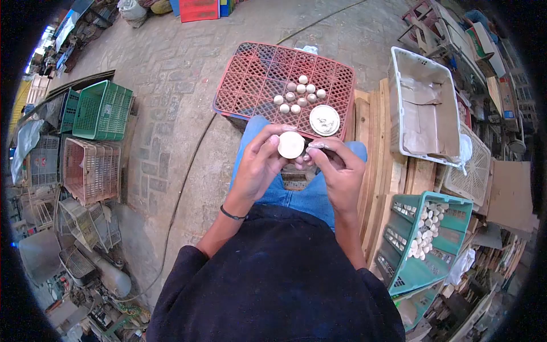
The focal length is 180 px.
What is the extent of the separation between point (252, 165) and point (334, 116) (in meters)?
0.548

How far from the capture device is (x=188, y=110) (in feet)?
3.376

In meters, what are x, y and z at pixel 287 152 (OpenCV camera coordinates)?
(0.017, -0.031, 0.251)

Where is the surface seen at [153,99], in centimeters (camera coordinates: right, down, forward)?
(-94.2, -56.9, 101.4)

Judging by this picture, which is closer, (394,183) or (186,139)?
(394,183)

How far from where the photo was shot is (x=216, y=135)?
1.025m

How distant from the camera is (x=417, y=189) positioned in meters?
0.623

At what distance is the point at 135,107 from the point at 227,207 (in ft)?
4.700

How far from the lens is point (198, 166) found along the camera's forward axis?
1053 mm

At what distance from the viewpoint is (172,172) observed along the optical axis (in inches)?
42.24

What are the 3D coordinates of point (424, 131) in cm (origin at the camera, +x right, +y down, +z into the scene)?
(69.3, -19.9, 58.7)

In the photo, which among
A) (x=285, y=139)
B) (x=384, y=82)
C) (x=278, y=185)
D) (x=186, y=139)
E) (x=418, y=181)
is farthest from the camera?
(x=186, y=139)

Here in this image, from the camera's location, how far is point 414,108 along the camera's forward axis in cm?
59.6

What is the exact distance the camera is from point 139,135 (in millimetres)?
1058

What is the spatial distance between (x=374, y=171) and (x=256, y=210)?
66.4 cm

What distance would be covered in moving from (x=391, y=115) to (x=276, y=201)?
24.72 inches

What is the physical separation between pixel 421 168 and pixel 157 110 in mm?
1681

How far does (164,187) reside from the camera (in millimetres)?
1093

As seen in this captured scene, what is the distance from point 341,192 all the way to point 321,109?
52.3cm

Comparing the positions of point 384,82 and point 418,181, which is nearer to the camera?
point 418,181

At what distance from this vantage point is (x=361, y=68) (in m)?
0.972

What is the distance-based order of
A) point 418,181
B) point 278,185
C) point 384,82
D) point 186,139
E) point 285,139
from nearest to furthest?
point 285,139
point 278,185
point 418,181
point 384,82
point 186,139

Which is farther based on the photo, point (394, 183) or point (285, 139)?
point (394, 183)
